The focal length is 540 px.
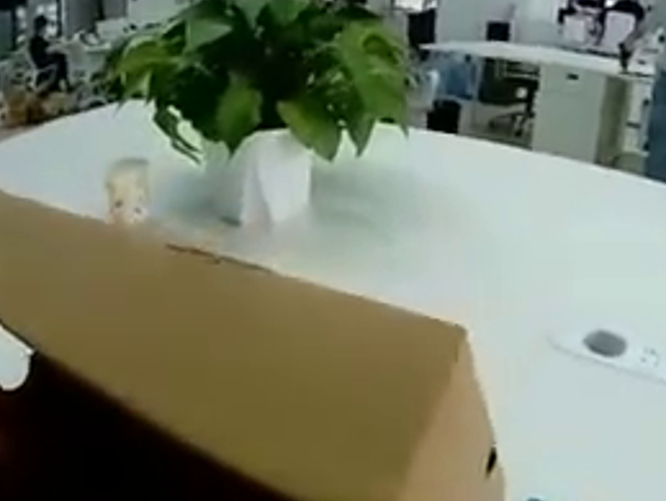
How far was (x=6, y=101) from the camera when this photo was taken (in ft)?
13.14

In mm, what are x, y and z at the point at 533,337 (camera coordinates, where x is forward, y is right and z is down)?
(460, 179, 79)

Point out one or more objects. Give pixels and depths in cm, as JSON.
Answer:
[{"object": "lid", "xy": [209, 355], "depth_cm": 10.6}]

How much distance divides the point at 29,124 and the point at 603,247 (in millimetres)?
4750

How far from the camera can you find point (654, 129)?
7.799ft

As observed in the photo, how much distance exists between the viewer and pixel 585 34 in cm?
458.9

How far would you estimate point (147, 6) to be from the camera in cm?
602.1

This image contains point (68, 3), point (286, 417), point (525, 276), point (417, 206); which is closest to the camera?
point (286, 417)

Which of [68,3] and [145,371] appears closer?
[145,371]

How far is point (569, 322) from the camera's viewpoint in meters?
0.48

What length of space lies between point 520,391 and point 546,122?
292.2 cm

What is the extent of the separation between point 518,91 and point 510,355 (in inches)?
159.26

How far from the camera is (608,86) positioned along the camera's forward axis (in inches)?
106.23

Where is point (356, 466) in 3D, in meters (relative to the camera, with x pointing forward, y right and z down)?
(0.083, 0.003, 0.035)

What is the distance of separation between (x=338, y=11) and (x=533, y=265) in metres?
0.38

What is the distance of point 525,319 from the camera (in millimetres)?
487

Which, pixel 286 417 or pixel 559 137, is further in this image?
pixel 559 137

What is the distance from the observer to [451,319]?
492 millimetres
